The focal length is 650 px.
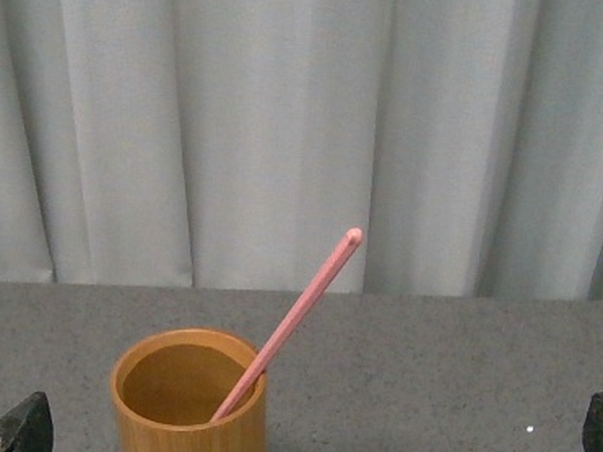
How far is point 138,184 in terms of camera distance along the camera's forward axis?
0.57 m

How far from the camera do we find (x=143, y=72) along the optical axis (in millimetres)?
528

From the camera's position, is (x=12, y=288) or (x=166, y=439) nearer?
(x=166, y=439)

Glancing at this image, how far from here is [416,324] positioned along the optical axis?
59.9 centimetres

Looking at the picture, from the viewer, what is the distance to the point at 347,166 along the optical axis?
1.917 feet

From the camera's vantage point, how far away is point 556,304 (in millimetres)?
639

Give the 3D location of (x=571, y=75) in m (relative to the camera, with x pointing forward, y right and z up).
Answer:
(0.595, 0.237, 0.132)

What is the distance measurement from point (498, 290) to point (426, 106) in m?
0.23

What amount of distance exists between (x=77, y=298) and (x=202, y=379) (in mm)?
282

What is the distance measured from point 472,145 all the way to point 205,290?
28.0 centimetres

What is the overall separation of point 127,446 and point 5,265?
369 mm

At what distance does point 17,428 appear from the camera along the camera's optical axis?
0.08 m

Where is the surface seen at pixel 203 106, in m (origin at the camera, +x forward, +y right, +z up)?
(0.570, -0.086, 0.104)

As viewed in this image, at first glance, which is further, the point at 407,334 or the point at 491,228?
the point at 491,228

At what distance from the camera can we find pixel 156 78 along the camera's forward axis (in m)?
0.54

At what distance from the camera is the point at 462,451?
46.2 centimetres

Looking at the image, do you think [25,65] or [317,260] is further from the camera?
[317,260]

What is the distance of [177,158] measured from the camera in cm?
57.6

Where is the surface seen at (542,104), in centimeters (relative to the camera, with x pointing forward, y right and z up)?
(61.1, 21.7, 10.9)

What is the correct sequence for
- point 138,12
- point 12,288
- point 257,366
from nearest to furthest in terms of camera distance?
point 257,366 < point 138,12 < point 12,288

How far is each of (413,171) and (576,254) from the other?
18.5cm

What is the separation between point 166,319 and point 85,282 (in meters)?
0.11

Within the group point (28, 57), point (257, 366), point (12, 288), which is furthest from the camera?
point (12, 288)
